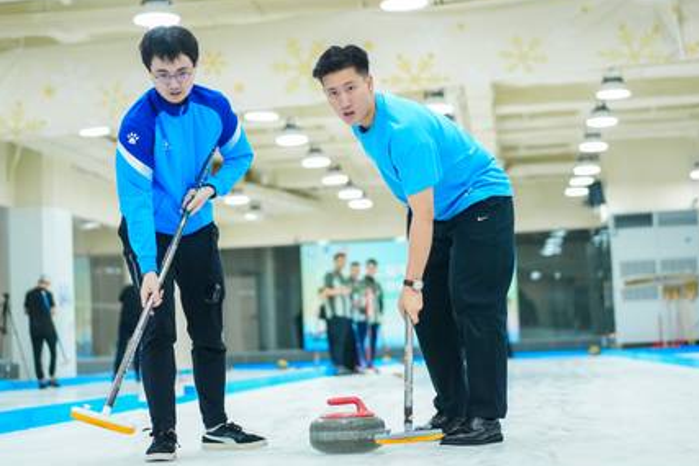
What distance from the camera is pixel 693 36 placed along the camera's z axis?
944 centimetres

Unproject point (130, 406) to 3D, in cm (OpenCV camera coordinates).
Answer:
(-138, 109, 764)

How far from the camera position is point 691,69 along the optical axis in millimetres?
15273

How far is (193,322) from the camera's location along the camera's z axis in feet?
12.7

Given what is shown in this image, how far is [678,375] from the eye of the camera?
8.86 meters

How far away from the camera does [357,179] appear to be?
2642 centimetres

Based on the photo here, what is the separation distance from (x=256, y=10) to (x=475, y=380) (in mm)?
9335

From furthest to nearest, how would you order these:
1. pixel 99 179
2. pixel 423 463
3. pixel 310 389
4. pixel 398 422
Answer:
pixel 99 179
pixel 310 389
pixel 398 422
pixel 423 463

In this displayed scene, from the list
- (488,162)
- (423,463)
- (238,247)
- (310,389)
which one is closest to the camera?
(423,463)

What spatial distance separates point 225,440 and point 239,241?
25107mm

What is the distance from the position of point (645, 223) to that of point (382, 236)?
6.78 metres

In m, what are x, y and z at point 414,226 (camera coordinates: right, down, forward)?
(0.19, -0.02, 3.47)

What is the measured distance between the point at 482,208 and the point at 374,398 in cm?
359

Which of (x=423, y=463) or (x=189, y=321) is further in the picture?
(x=189, y=321)

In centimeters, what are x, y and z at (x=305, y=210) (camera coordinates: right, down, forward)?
(-103, -53, 2801)

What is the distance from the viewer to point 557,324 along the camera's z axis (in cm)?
2692

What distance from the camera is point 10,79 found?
10.4 metres

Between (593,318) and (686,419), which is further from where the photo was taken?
(593,318)

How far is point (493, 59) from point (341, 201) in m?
18.8

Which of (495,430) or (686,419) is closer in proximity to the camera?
(495,430)

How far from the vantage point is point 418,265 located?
349 cm

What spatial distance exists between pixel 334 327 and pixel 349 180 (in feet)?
32.5

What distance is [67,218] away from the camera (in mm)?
20454
